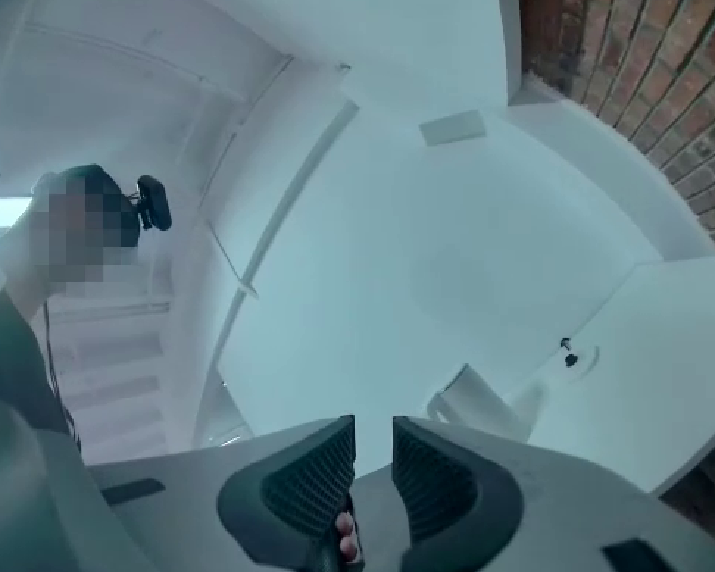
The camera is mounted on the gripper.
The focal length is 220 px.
The camera is separated from pixel 196,131 by 1.22 m.
The Euclidean distance from pixel 406,366 to pixel 233,315 measures 1.18 m.
Comparing pixel 406,366 and pixel 548,363, the smaller distance from the camera belongs to pixel 548,363.
